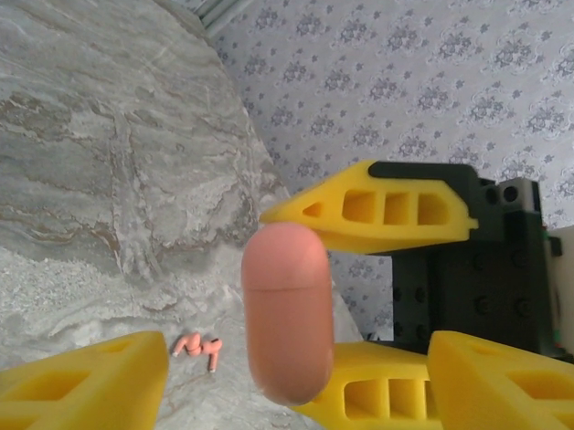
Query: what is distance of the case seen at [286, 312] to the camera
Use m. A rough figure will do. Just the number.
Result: 0.08
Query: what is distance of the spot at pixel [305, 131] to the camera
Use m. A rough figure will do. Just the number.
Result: 0.71
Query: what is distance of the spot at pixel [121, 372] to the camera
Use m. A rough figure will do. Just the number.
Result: 0.07
